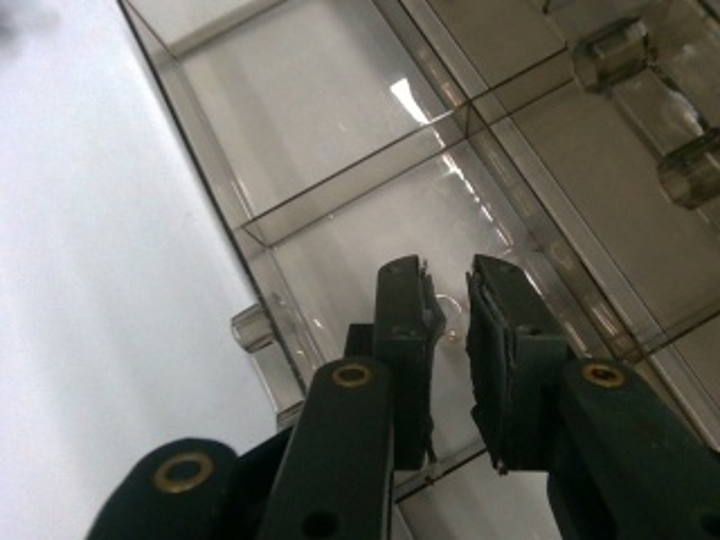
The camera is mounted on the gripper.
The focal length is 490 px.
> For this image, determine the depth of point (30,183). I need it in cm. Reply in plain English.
Looks like 15.7 centimetres.
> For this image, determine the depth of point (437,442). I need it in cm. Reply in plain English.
Looks like 11.9 centimetres.
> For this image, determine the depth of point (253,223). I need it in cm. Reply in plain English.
Looks like 14.0 centimetres.
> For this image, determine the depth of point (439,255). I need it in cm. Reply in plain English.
Looks like 13.1 centimetres.
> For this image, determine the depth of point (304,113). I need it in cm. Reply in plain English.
Looks like 14.9 centimetres.
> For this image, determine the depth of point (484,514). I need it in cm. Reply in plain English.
Looks like 11.4 centimetres.
